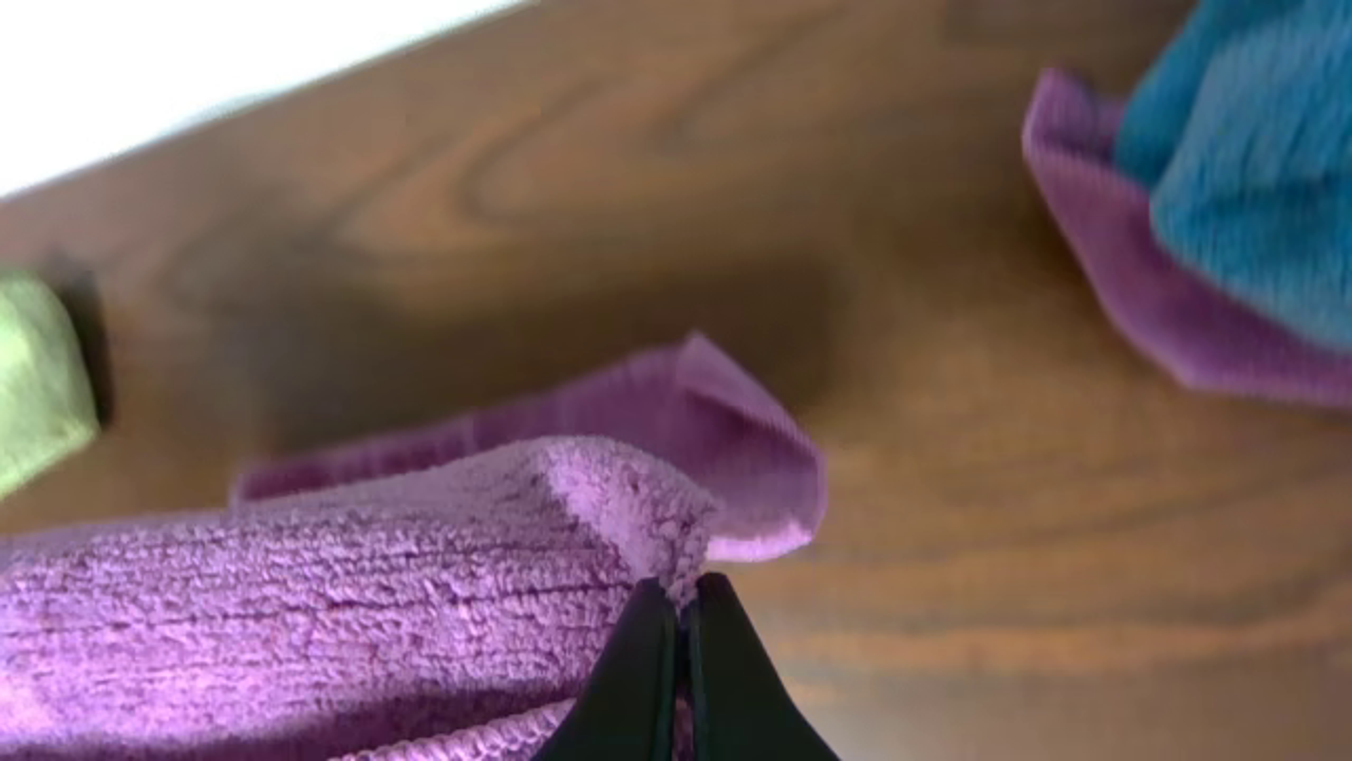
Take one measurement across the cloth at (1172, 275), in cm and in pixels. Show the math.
Actual span ~ 12.5 cm
Endpoints: (1027, 116), (1286, 400)
Span in the image = sqrt((1286 - 1027)**2 + (400 - 116)**2) = 384 px
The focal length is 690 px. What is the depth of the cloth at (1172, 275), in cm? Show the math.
Depth = focal length * actual span / span in the image = 690 * 12.5 / 384 = 22.5 cm
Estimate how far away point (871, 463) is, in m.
0.263
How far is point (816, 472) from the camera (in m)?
0.265
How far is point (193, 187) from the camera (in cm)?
40.9
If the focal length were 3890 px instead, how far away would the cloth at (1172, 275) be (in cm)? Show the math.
Depth = focal length * actual span / span in the image = 3890 * 12.5 / 384 = 126.6 cm
